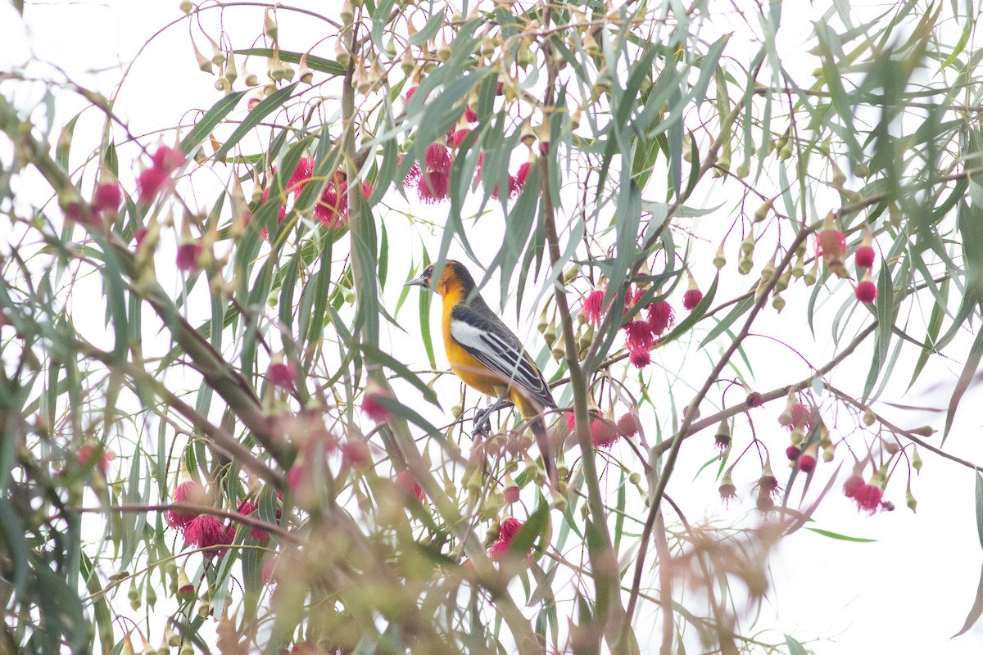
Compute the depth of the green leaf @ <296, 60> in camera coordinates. 1.149 m
